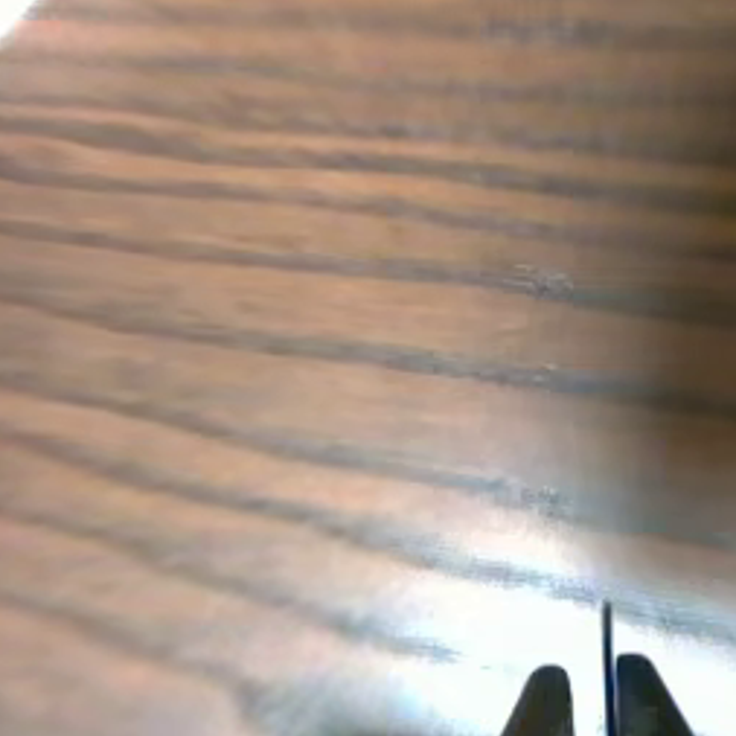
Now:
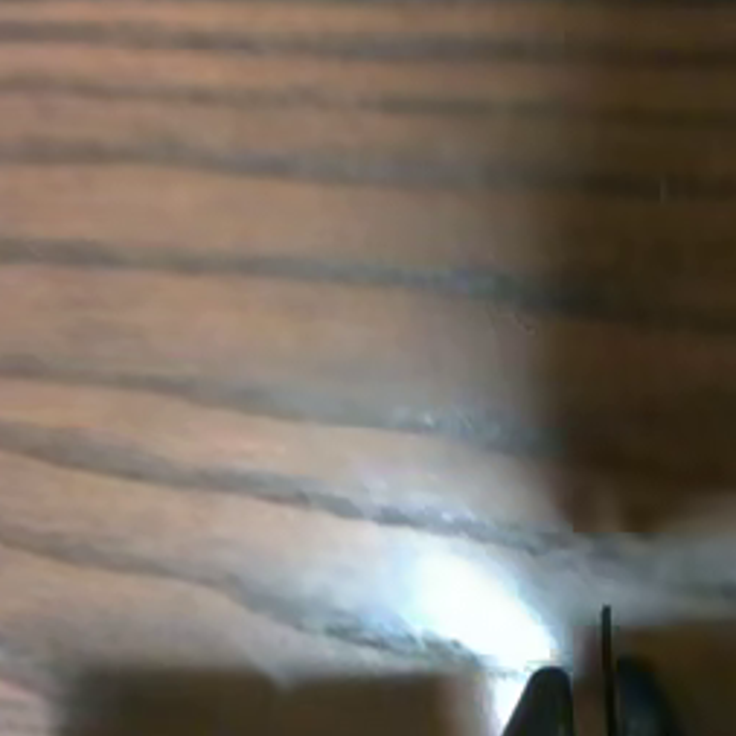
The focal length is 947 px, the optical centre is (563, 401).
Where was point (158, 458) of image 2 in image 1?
[454, 549]
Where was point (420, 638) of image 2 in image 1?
out of view
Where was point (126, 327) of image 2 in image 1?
[442, 429]
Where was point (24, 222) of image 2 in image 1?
[363, 331]
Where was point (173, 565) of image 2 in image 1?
[453, 649]
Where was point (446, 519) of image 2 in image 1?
[721, 628]
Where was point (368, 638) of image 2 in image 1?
hidden
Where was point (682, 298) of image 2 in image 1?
out of view
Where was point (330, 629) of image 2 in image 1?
hidden
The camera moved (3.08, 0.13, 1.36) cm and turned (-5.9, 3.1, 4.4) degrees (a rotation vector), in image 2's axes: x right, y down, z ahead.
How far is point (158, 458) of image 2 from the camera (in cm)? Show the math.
In image 1: (454, 549)
Lens distortion: small
Corrected for the turn = (454, 549) rotated by (5.9, -3.1, -4.4) degrees = (411, 461)
Disparity in x = 411 − 158 = 253 px
Pixels from centre = 411 − 563 = -152 px
Depth = (focal length × move right − pixels from centre × move ahead) ÷ disparity = (947 × 3.08 − (-152) × 1.36) ÷ 253 = (2916.76 − (-206.72)) ÷ 253 = 3123.48 ÷ 253 = 12.3 cm
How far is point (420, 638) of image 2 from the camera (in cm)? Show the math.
In image 1: out of view, so can't triangulate
Depth ≈ 12.2 cm
